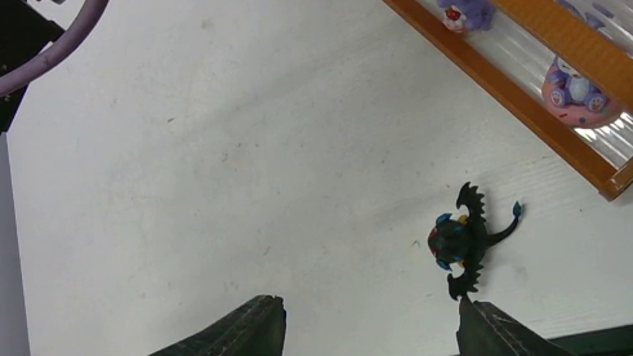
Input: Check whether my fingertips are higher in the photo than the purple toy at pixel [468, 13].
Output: no
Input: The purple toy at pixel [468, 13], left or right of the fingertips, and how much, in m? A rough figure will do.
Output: 0.09m right
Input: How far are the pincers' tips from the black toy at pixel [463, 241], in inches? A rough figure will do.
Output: 11in
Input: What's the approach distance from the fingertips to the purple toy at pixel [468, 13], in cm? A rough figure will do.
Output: 31cm
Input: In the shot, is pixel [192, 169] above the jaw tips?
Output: yes
